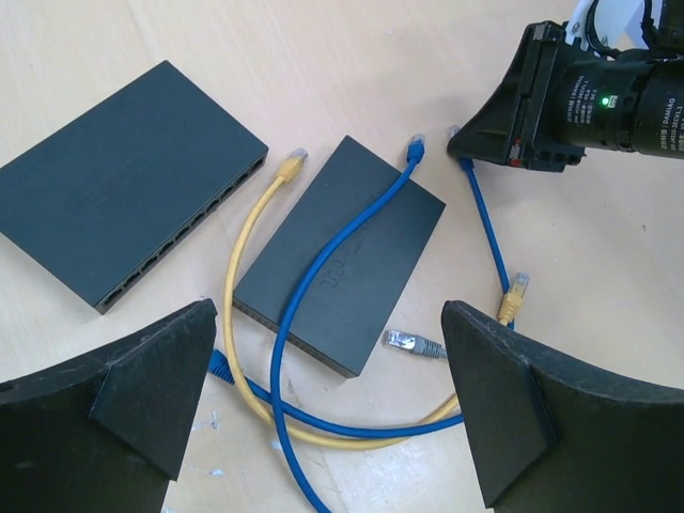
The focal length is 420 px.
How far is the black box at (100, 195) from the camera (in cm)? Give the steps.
True span ≈ 15.4 cm
Edge pixels: (33, 258), (206, 96)
Span in the image = √((206 − 33)² + (258 − 96)²) = 237 px
Distance from the camera = focal length × true span / span in the image = 420 × 15.4 / 237 = 27.3 cm
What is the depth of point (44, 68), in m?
0.294
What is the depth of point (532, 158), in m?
0.303
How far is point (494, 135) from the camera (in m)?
0.336
